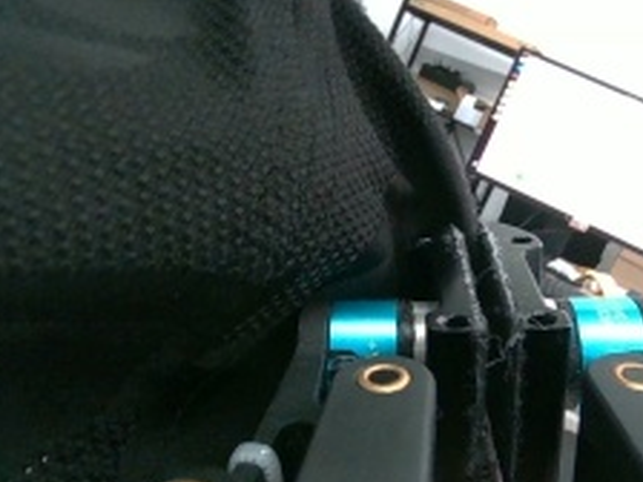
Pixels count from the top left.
Question: Which has more distance from the camera: the spot at (288, 449) or the spot at (486, 87)? Answer in a sentence.
Answer: Ranking the spot at (486, 87) and the spot at (288, 449) by depth, the farther comes out as the spot at (486, 87).

Question: Roughly how far is the spot at (589, 38) from the spot at (429, 10) in the actual scene? No need to be exact. Answer in a sentence.
Answer: The vector from the spot at (589, 38) to the spot at (429, 10) has a length of 75cm.

Question: Tell me which of the spot at (420, 337) and the spot at (429, 10) sits nearer to the lens. Answer in a sentence.
Answer: The spot at (420, 337) and the spot at (429, 10) differ in depth, and the closer of them is the spot at (420, 337).

Question: Based on this photo, what's the distance between the spot at (420, 337) and the spot at (486, 87)? No need to be exact. Answer in a sentence.
Answer: Between the spot at (420, 337) and the spot at (486, 87), the distance is 317cm.

Question: Depth to the spot at (564, 185), please. No need to be exact. Answer in a sentence.
Answer: The depth at the spot at (564, 185) is 161cm.

Question: camera to the spot at (589, 38) distance pls
No need to be exact. Answer in a sentence.
Answer: From where the picture was taken, the spot at (589, 38) is about 261cm away.

